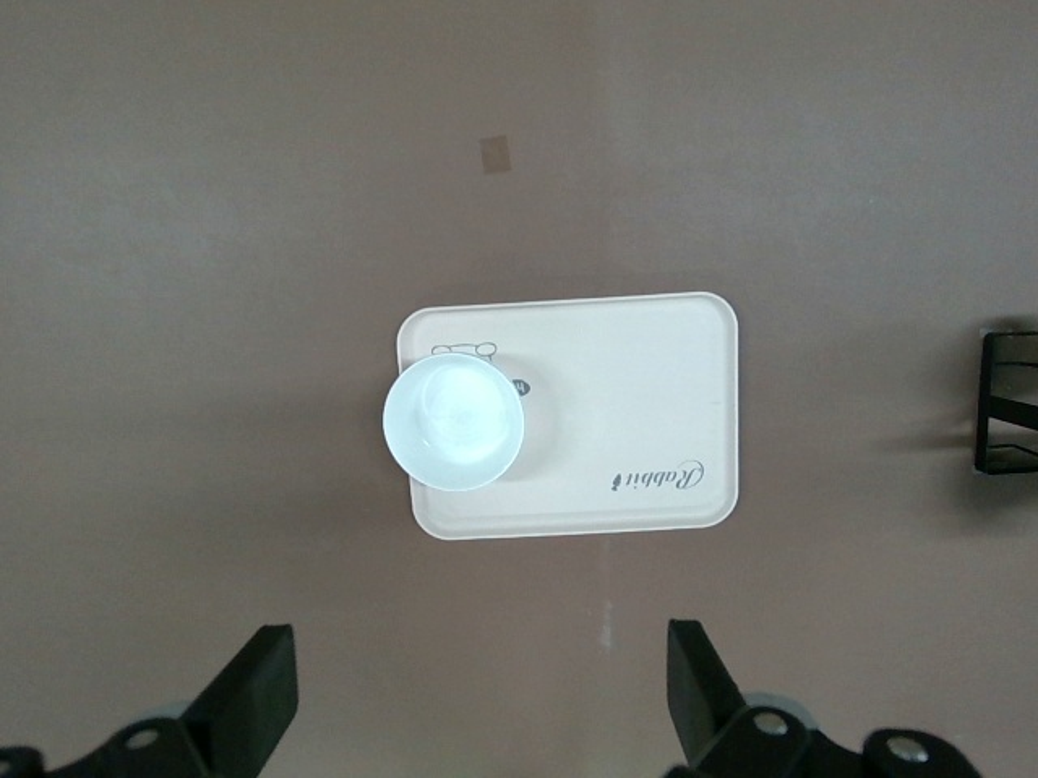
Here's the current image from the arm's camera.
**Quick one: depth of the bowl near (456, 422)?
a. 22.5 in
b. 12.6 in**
a.

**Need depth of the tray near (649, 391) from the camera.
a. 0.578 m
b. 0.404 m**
a.

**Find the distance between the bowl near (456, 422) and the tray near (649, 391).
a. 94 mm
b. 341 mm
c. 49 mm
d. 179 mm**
d.

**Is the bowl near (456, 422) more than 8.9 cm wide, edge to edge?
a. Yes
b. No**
a.

